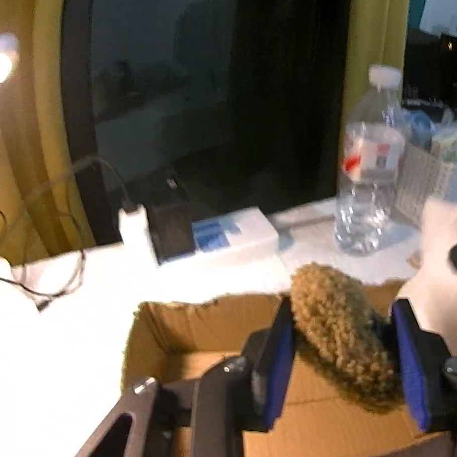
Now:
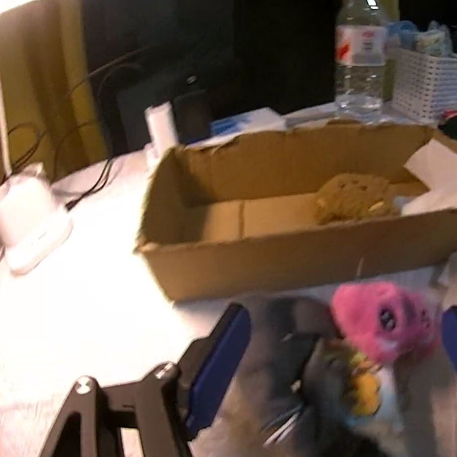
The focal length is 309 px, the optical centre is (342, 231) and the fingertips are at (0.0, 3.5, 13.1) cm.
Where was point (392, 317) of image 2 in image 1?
out of view
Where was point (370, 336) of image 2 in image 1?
out of view
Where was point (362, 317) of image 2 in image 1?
out of view
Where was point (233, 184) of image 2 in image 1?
[214, 338]
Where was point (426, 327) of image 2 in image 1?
out of view
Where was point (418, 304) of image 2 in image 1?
out of view
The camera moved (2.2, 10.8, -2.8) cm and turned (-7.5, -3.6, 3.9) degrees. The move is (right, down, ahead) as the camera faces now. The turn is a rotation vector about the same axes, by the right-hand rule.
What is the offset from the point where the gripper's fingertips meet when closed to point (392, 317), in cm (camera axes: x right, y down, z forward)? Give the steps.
In image 1: out of view, so can't triangulate
Depth by eye: about 16.1 cm
Right of the camera: about 2.7 cm
Down from the camera: about 4.7 cm
Offset = (right, down, depth) - fingertips = (2.7, 4.7, 16.1) - (0.0, 3.5, 13.1) = (2.7, 1.2, 3.0) cm
Would the fingertips close on that exact spot? no
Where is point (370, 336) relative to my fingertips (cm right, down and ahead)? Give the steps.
In image 1: out of view, so can't triangulate
Depth by eye: about 15.1 cm
Right of the camera: about 1.4 cm
Down from the camera: about 5.4 cm
Offset = (right, down, depth) - fingertips = (1.4, 5.4, 15.1) - (0.0, 3.5, 13.1) = (1.4, 1.9, 2.0) cm
Would the fingertips close on that exact spot? no
